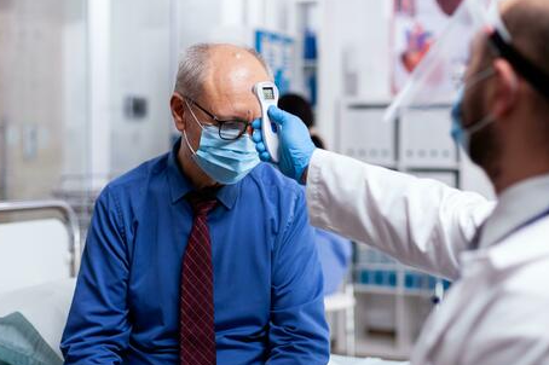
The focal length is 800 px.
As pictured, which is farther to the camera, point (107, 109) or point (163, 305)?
point (107, 109)

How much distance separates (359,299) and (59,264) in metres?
2.46

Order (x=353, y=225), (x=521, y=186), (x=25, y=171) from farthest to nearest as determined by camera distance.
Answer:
(x=25, y=171) → (x=353, y=225) → (x=521, y=186)

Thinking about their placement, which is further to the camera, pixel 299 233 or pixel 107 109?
pixel 107 109

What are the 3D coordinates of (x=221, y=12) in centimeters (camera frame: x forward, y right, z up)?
(539, -35, 114)

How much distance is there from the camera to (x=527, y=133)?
995 millimetres

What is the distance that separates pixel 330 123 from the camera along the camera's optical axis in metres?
4.83

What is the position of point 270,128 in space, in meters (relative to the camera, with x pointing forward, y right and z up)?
(1.70, -0.01, 0.11)

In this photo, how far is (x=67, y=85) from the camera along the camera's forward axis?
451 cm

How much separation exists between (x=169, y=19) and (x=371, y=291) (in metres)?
2.13

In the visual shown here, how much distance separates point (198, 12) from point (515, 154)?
4.48 m

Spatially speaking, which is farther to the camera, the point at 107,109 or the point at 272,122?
the point at 107,109

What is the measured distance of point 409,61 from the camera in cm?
479

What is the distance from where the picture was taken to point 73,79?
4533 millimetres

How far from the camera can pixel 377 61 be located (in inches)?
200

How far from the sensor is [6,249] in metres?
2.54

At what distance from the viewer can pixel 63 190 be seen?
4.47 meters

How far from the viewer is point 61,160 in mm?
4510

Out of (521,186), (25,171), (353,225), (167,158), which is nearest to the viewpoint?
(521,186)

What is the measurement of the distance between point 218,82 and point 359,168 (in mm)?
400

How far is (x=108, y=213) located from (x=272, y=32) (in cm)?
332

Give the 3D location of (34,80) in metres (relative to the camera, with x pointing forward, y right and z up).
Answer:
(4.33, -1.29, 0.55)

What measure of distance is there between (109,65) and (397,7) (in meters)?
1.70
